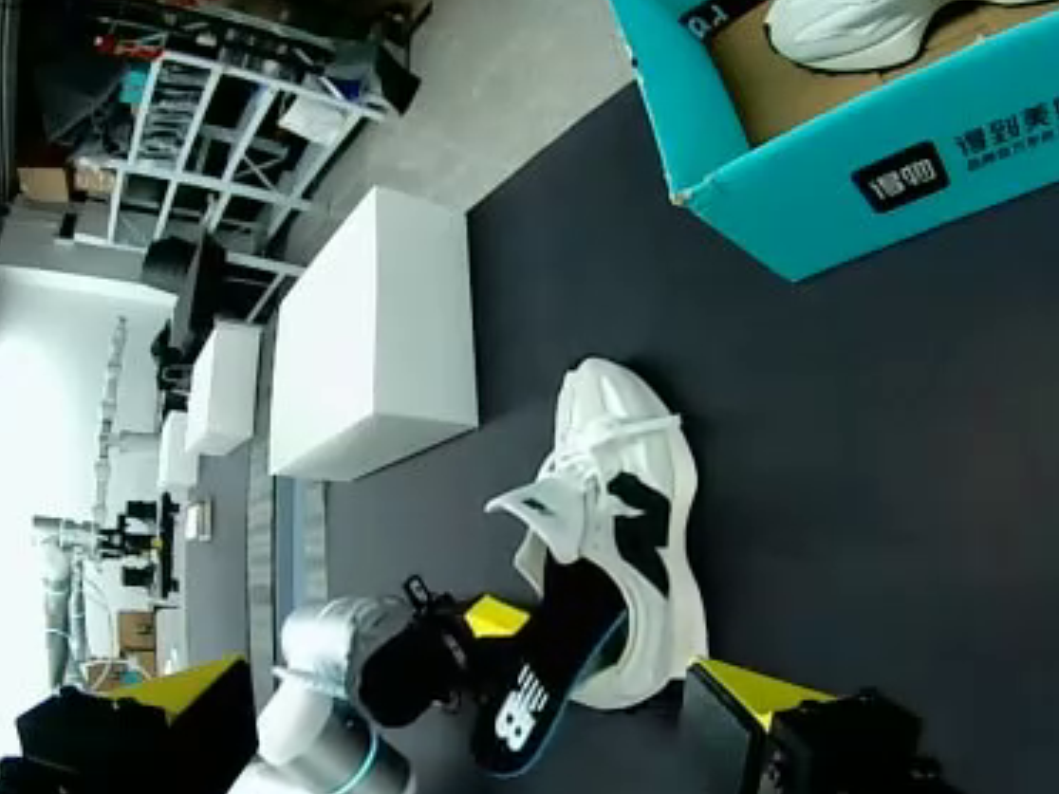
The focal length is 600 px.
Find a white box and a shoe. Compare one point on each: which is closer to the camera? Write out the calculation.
White box: at (374, 334), depth ≈ 64.2 cm
Shoe: at (607, 502), depth ≈ 42.9 cm
Comparison: 42.9 < 64.2
Closer: shoe
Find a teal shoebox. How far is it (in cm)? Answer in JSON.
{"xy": [846, 197], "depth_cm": 28.3}
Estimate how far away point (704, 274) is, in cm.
46.3
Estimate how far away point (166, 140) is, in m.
3.08
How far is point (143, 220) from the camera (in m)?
4.15
